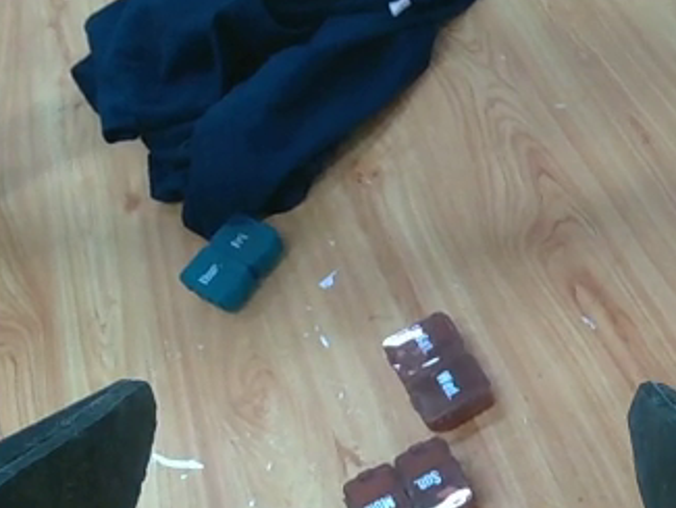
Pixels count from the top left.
I'd like the distance from the camera to the spot at pixel (475, 459). Answer in millimeters.
409 millimeters
For the spot at pixel (550, 246) and the spot at pixel (138, 61), whose distance to the camera is larger?
The spot at pixel (138, 61)
The spot at pixel (32, 23) and the spot at pixel (454, 211): which one is nearer to the camera?
The spot at pixel (454, 211)
I'd like the distance from the camera to the spot at pixel (554, 125). Answer in millimeters.
520 millimeters
What's the camera depth reading for the spot at pixel (279, 421)? Answer in millimeters.
456 millimeters
Now find how far the spot at pixel (550, 246) is from the spot at pixel (454, 211). Answer in millimeters.
67 millimeters
What's the distance between the spot at pixel (554, 125) and the spot at pixel (32, 23)? Answer in millimeters.
496 millimeters
